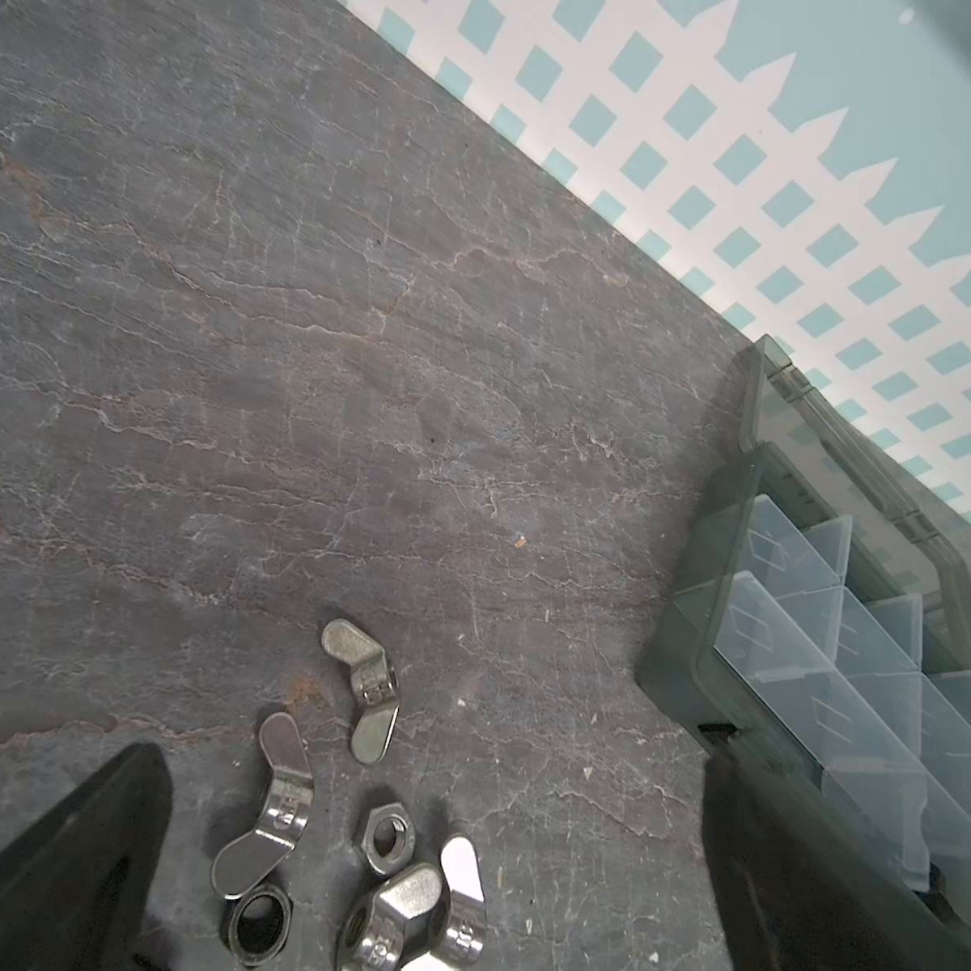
Input: gripper pushed 3 cm where it points... still short of the hex nut? (Y/N)
Output: Y
Input: need to line the fingers up with the hex nut, which way, left or right?
Output: left
